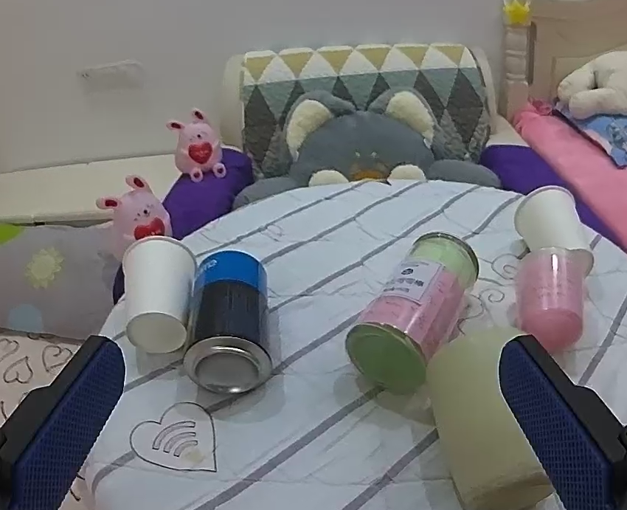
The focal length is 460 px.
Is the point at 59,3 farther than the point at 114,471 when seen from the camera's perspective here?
Yes

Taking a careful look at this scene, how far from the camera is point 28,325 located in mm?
999

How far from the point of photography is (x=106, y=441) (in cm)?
29.7

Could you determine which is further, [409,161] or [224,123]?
[224,123]

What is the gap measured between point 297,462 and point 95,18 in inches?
57.65

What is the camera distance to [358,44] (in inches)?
48.54

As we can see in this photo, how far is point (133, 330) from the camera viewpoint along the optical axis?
356 millimetres

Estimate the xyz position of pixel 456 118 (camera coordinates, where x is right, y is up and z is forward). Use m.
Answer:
(0.381, 0.354, 1.123)

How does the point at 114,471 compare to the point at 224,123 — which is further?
the point at 224,123

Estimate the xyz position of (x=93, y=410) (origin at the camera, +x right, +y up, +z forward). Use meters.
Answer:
(-0.051, -0.038, 0.094)

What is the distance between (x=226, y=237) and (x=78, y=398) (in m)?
0.453

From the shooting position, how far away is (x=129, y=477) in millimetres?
273

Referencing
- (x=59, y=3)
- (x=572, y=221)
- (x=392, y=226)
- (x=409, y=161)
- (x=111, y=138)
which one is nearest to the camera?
(x=572, y=221)

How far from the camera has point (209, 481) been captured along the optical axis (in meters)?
0.272

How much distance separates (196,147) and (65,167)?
0.831m

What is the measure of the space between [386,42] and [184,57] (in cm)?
62.4

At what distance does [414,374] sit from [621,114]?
113.5cm

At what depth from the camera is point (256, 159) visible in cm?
119.6

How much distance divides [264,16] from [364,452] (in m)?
1.245

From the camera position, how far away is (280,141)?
3.726 feet

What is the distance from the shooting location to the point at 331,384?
1.126ft

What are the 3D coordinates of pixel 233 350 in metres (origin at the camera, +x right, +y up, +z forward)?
(-0.056, -0.068, 0.314)

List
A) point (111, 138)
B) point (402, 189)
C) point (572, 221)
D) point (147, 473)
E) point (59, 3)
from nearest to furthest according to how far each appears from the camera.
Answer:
point (147, 473) → point (572, 221) → point (402, 189) → point (59, 3) → point (111, 138)
